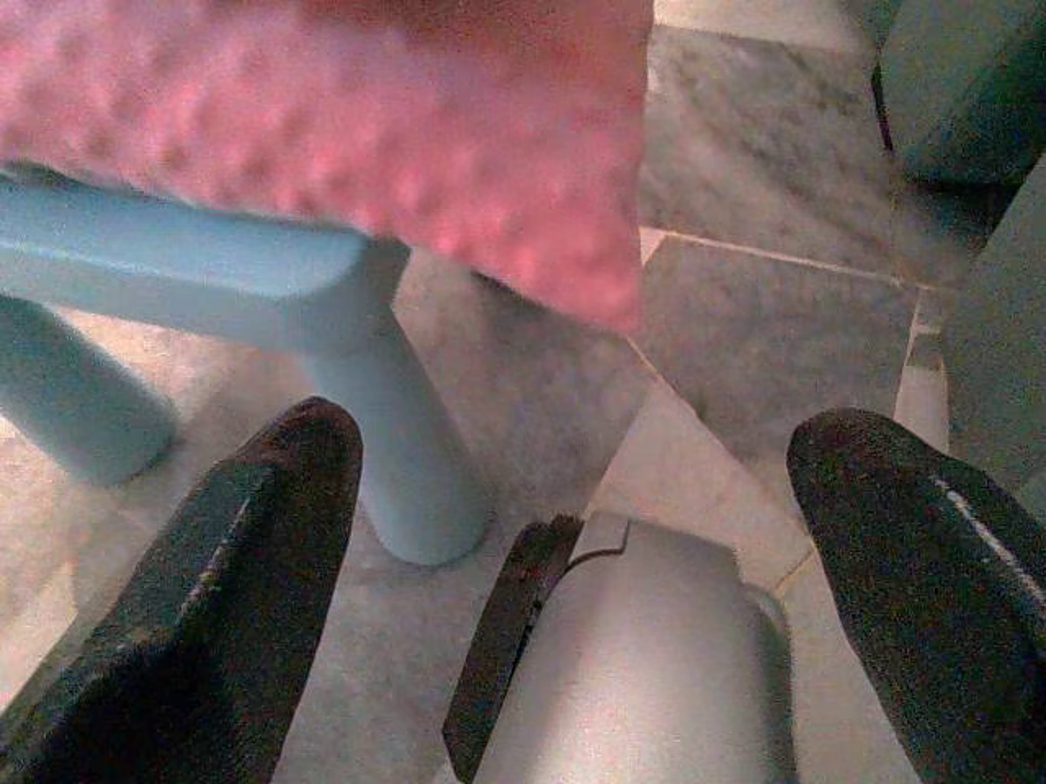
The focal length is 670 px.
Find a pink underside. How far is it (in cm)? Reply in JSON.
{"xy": [375, 124], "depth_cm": 18.6}
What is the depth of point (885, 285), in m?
0.617
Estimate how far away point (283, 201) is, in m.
0.205
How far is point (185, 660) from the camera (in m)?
0.056
